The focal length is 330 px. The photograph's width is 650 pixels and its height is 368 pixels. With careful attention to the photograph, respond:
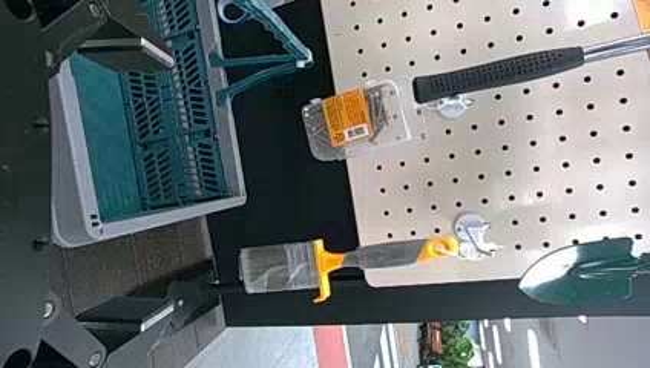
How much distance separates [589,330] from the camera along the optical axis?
7.582ft

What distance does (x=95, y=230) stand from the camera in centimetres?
23.4

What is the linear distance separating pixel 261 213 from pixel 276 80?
21.8 cm

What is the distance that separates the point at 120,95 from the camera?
18.11 inches

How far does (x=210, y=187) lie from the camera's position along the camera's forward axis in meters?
0.45

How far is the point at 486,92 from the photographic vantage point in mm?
416

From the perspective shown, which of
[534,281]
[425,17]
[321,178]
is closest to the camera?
[534,281]

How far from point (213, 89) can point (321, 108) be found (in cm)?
13.8

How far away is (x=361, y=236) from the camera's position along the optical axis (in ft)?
1.56

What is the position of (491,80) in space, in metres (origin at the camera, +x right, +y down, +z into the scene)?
(0.146, -0.092, 0.300)

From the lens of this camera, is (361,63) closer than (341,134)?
No

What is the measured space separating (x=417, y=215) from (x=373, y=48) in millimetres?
231

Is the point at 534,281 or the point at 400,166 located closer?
the point at 534,281

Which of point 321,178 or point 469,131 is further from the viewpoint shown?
point 321,178

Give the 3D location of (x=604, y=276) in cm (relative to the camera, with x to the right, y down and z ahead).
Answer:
(26.4, 9.1, 31.7)

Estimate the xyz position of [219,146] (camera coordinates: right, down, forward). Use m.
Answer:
(-0.140, -0.046, 0.421)

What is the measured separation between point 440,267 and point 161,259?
1.353ft

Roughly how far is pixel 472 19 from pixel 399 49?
0.10 meters

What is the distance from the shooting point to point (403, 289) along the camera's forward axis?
1.729ft

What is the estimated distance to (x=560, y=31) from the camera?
1.297ft

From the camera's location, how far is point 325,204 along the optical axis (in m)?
0.53

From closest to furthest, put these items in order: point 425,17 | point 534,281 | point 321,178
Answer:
1. point 534,281
2. point 425,17
3. point 321,178

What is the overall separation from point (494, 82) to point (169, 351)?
22.05 inches
